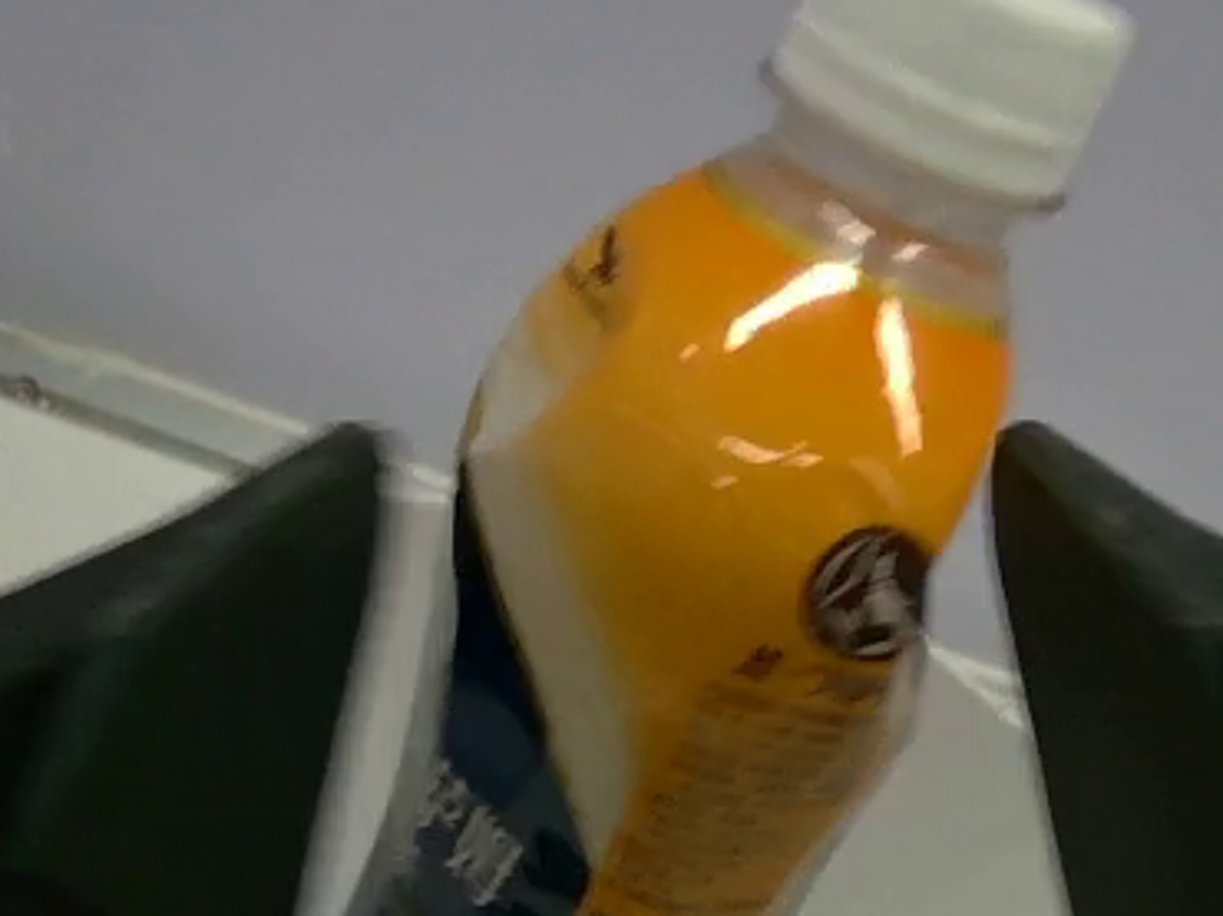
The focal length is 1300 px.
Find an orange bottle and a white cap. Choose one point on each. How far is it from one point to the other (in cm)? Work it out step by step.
Orange bottle: at (735, 424), depth ≈ 12.1 cm
White cap: at (946, 51), depth ≈ 12.1 cm
Gap across the image ≈ 4.0 cm
Depth gap = 12.1 - 12.1 = 0.0 cm
Total distance = √(gap across the image² + depth gap²) = √(4.0² + 0.0²) = 4.0 cm
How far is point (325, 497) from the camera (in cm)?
13.0
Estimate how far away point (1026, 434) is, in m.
0.143
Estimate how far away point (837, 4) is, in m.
0.127
